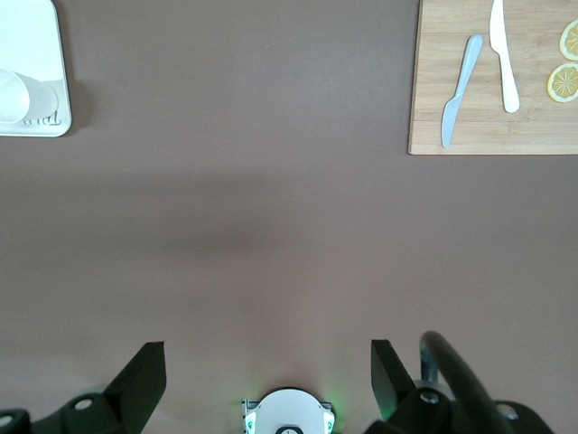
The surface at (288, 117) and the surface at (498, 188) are 392 mm apart.
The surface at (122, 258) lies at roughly 645 mm from the camera.
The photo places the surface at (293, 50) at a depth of 556 mm.
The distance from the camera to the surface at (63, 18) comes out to 541 mm.
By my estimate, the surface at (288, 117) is 583 mm from the camera.
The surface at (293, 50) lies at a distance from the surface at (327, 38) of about 57 mm.
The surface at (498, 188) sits 616 mm from the camera.
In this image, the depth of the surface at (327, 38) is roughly 552 mm.
